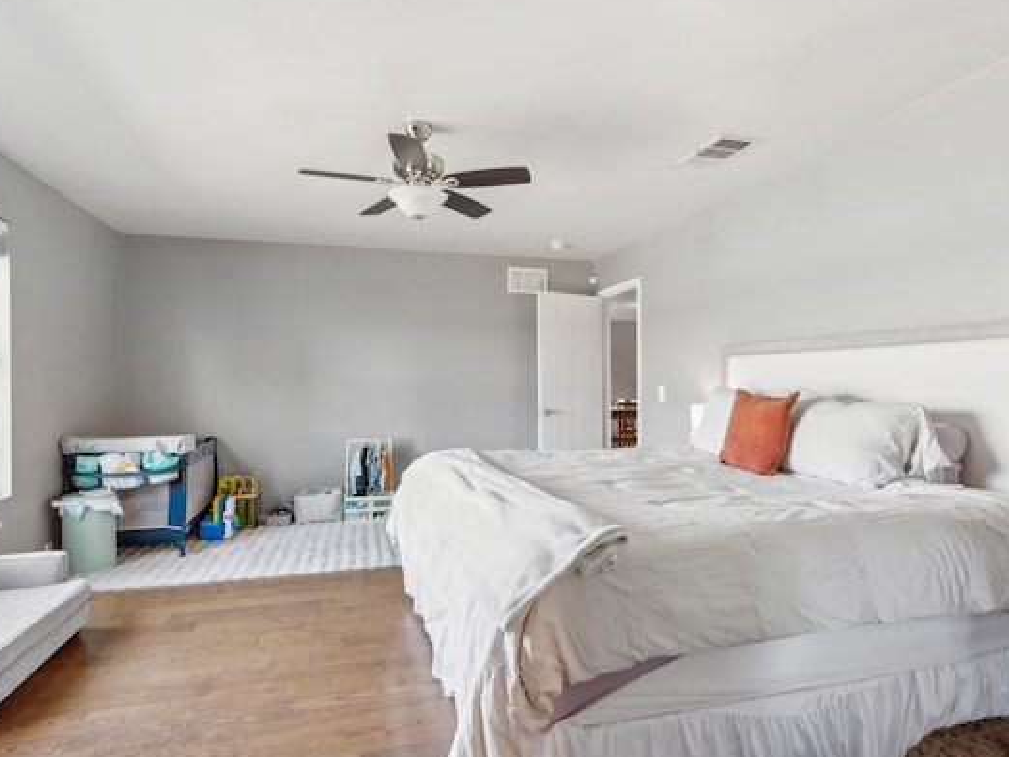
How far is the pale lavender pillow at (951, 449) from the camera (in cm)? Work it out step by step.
Edges: (947, 421), (934, 483)
Actual size ~ 25.5 cm
Apparent size = sqrt((947 - 934)**2 + (483 - 421)**2) = 63 px
Focal length ~ 530 px
Depth = focal length * actual size / apparent size = 530 * 25.5 / 63 = 214.5 cm
